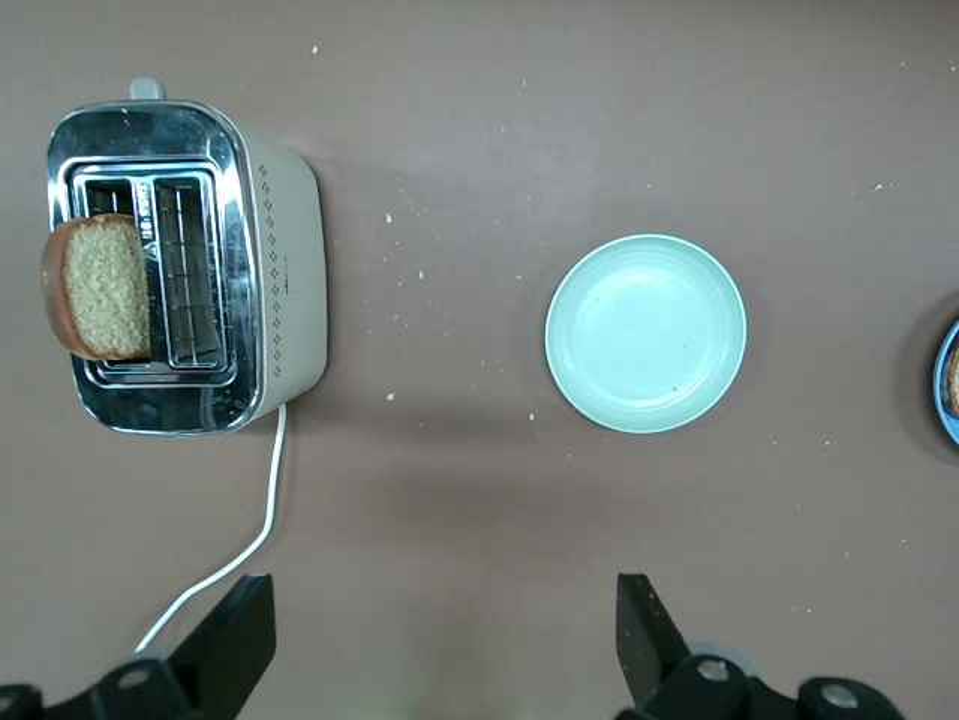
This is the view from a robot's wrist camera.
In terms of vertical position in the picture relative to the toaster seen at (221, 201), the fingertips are further down.
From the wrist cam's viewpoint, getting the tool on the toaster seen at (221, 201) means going up.
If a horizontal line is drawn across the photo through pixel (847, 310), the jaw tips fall below it.
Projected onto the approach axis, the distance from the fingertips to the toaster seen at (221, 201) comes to 266 mm.
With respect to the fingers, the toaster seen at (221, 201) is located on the left.
